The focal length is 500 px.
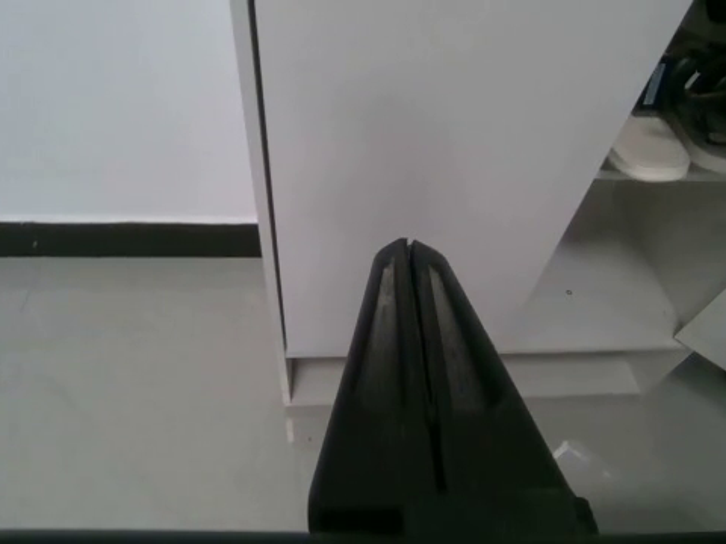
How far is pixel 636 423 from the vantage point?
0.684 metres

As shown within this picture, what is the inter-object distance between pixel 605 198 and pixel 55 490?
0.818 m

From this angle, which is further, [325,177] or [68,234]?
[68,234]

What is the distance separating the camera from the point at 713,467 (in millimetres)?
655

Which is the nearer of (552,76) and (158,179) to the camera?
(552,76)

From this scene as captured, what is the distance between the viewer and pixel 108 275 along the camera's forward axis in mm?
752

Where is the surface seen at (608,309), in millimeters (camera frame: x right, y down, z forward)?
(310, 47, 617)

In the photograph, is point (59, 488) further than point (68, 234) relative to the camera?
No

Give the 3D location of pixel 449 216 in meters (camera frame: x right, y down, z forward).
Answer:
(0.070, -0.044, 0.397)

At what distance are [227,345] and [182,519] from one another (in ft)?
0.745

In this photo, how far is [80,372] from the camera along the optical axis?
0.663 meters

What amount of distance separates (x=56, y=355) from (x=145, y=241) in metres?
0.200

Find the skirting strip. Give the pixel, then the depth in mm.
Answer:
(70, 239), 737 mm

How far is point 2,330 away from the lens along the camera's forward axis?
0.689m

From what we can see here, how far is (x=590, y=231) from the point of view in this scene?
679 millimetres

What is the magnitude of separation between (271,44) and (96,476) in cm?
55.6

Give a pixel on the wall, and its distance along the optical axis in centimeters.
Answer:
[53, 105], 59.6 centimeters

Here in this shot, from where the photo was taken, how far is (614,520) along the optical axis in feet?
1.969

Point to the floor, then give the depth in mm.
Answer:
[70,395], 645 mm

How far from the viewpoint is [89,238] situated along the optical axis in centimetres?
73.9
